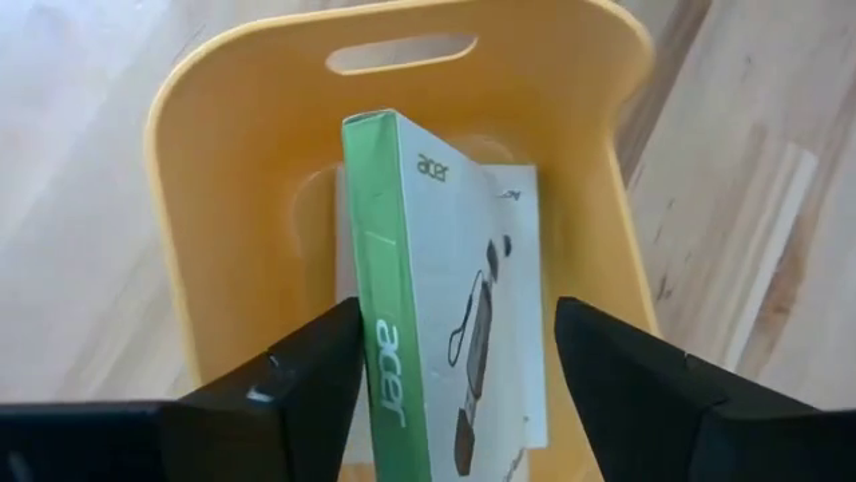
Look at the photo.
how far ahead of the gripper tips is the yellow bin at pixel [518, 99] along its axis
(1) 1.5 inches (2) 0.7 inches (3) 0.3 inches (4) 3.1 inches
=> (4)
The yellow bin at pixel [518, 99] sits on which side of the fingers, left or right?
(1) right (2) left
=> (1)
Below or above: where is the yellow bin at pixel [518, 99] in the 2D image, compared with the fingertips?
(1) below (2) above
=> (2)
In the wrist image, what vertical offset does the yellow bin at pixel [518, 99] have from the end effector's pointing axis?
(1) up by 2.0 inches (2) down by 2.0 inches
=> (1)
